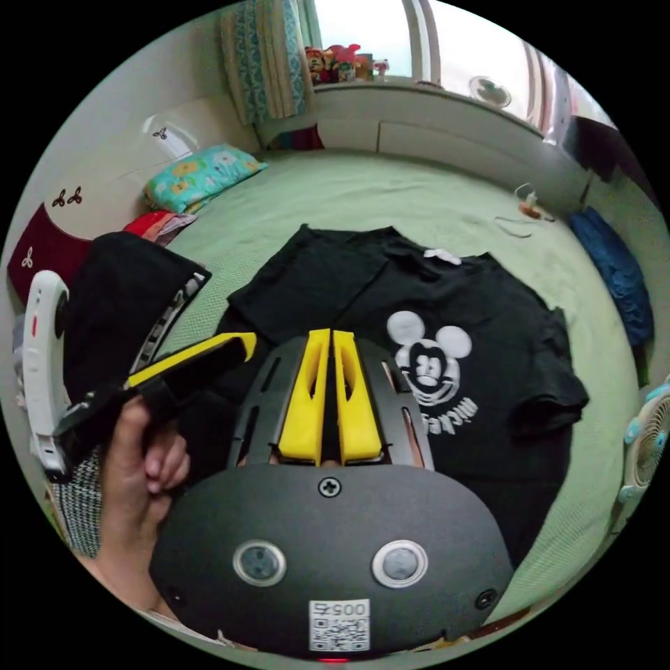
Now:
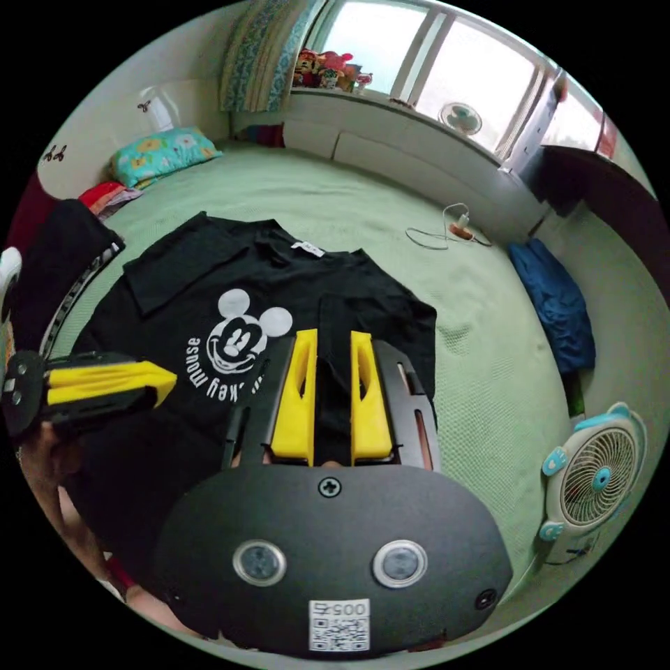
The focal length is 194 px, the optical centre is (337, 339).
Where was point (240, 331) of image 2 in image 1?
[425, 357]
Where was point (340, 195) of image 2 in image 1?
[418, 189]
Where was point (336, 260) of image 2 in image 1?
[476, 267]
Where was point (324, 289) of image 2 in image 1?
[479, 300]
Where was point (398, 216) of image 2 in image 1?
[478, 204]
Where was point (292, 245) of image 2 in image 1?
[424, 253]
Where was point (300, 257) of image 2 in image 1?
[442, 267]
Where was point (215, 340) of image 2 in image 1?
[406, 373]
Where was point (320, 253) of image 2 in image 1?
[457, 261]
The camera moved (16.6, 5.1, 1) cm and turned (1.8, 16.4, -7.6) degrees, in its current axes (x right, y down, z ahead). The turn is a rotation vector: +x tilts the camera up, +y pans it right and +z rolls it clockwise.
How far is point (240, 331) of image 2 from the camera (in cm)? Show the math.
Same point in image 1: (425, 357)
Lens distortion: too large to triangulate
Depth by eye ≈ 23.6 cm
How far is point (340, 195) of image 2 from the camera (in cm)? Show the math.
Same point in image 1: (418, 189)
Lens distortion: too large to triangulate
Depth by eye ≈ 57.6 cm
